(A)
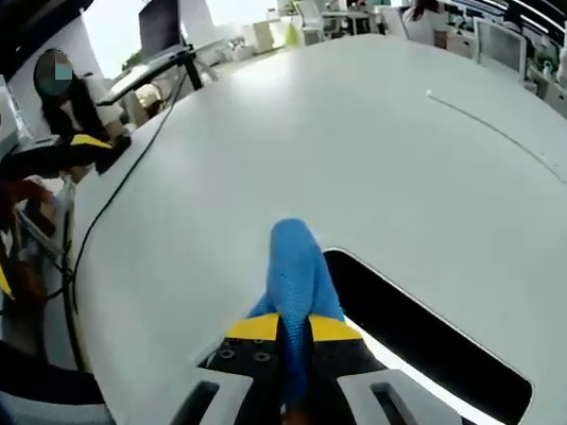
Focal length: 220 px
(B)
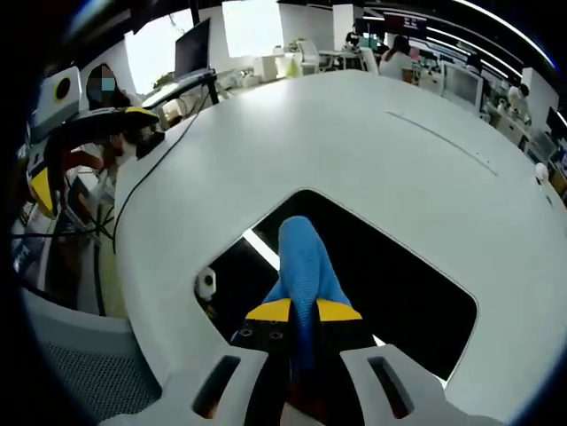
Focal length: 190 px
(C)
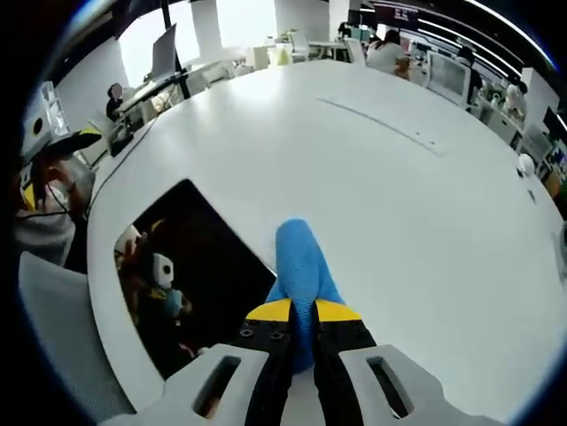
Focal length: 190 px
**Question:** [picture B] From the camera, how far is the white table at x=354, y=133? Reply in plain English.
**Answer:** The estimated depth of the white table at x=354, y=133 from the camera is 0.279m.

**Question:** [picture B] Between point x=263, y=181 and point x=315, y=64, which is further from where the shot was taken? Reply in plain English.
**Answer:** For point x=315, y=64 versus point x=263, y=181, the deeper object is point x=315, y=64.

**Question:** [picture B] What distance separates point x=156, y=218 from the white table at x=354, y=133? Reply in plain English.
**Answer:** As the crow flies, point x=156, y=218 to the white table at x=354, y=133 is 0.329m.

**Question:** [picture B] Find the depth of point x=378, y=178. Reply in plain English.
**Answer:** The scene depth at point x=378, y=178 is 0.208m.

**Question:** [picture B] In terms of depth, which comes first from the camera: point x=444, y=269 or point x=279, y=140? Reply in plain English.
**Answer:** Comparing point x=444, y=269 and point x=279, y=140, the smaller distance from the camera belongs to point x=444, y=269.

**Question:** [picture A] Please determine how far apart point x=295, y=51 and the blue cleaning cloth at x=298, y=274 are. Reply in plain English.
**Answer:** The actual distance between point x=295, y=51 and the blue cleaning cloth at x=298, y=274 is close to 0.686m.

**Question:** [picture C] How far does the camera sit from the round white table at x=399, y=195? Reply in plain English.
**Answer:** In camera coordinates, the round white table at x=399, y=195 has a depth of 0.195m.

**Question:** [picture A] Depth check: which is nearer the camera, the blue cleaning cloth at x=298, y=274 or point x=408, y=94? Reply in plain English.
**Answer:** Comparing how far the blue cleaning cloth at x=298, y=274 and point x=408, y=94 are from the camera, the nearer is the blue cleaning cloth at x=298, y=274.

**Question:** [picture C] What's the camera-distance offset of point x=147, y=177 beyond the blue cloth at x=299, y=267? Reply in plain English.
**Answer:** Seen from the camera, point x=147, y=177 lies further off than the blue cloth at x=299, y=267 by about 0.133m.

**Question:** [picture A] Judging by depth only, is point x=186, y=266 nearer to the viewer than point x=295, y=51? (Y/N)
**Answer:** Y

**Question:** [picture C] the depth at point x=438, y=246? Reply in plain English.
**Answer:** From where the picture was taken, point x=438, y=246 is about 0.155m away.

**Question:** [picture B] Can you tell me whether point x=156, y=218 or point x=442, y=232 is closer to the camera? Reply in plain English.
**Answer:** Between point x=156, y=218 and point x=442, y=232, the one more in the foreground is point x=442, y=232.

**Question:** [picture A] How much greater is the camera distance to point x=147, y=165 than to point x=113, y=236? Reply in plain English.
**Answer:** The range offset of point x=147, y=165 beyond point x=113, y=236 is 0.077m.

